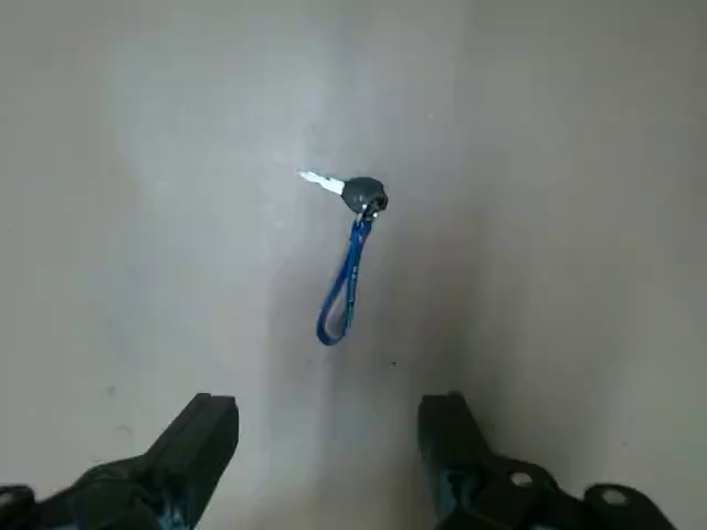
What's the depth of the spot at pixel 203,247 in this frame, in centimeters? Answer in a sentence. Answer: The depth of the spot at pixel 203,247 is 31.9 centimeters.
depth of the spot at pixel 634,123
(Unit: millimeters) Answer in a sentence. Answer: The spot at pixel 634,123 sits 313 millimeters from the camera.
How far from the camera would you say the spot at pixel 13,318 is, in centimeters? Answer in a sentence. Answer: The spot at pixel 13,318 sits 32.2 centimeters from the camera.
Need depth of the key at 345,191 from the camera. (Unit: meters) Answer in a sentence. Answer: Measured from the camera, the key at 345,191 is 0.313 meters away.
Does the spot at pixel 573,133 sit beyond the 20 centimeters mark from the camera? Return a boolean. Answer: true
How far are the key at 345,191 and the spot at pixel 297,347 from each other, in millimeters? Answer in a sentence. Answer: The straight-line distance between the key at 345,191 and the spot at pixel 297,347 is 125 millimeters.
